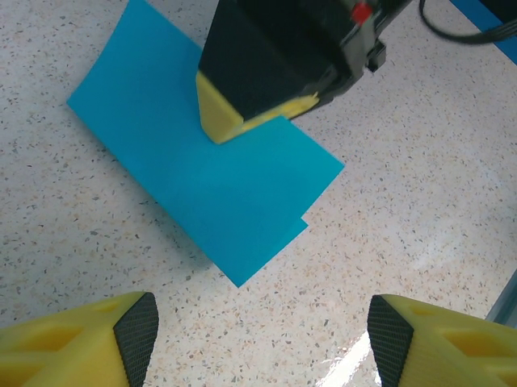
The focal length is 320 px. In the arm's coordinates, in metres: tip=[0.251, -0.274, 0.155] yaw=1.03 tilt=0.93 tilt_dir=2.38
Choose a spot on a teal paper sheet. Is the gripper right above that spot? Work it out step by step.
Teal paper sheet: at (239, 195)
Where the gripper would land: (205, 323)
Offset right in the picture: about 0.004 m
Offset up in the picture: about 0.064 m
Picture right, in the arm's axes = (cos(yaw), sin(yaw)) = (cos(1.03), sin(1.03)) = (0.515, 0.857)
Picture up, in the arm's axes = (-sin(yaw), cos(yaw)) = (-0.857, 0.515)
Move = offset right * picture right + offset up * picture up = 0.004 * (0.515, 0.857) + 0.064 * (-0.857, 0.515) = (-0.053, 0.036) m
Target = tip + move = (0.251, -0.274) + (-0.053, 0.036) = (0.198, -0.238) m
Length of the move = sqrt((-0.053)^2 + 0.036^2) = 0.064 m
Lined up (within 0.02 m)? 0.064 >= 0.02, so no
